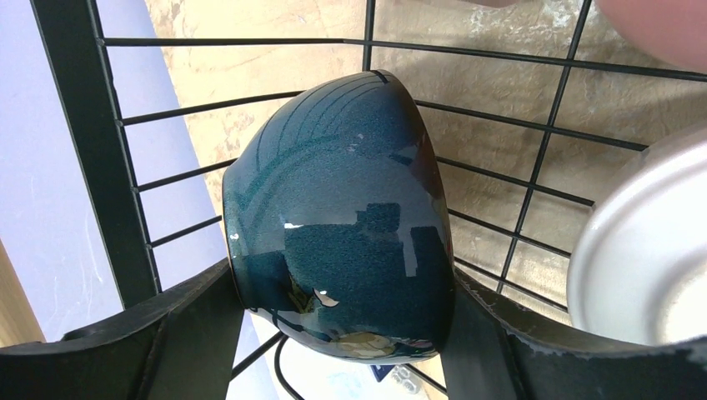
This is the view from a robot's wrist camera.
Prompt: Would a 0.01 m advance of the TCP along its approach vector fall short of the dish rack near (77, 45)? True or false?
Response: True

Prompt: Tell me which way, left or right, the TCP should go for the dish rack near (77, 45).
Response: Left

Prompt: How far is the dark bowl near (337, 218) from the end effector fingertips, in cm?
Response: 5.3 cm

